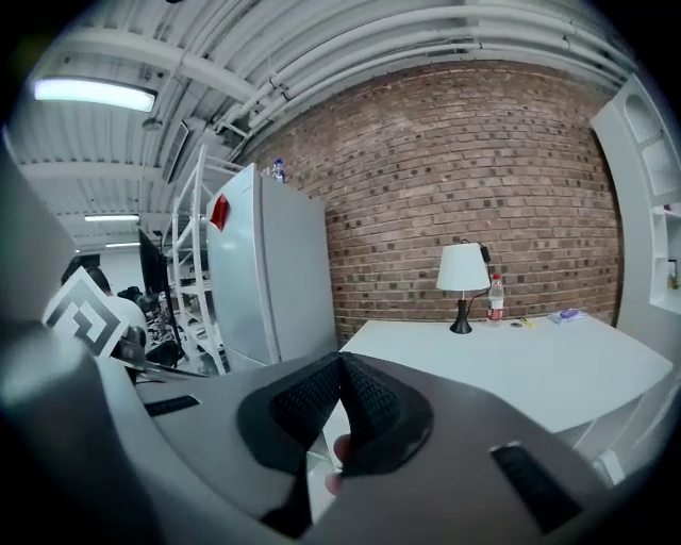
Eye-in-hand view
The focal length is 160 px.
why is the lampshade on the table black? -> It isn't, the shade is white.
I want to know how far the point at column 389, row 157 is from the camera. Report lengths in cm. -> 82.8 cm
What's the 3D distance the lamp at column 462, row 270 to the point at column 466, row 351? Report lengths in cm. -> 27.7 cm
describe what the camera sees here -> A fisheye view past a dark gripper into a room with a white table, a tall fridge and a brick wall.
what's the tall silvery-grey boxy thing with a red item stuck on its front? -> It looks like a refrigerator.
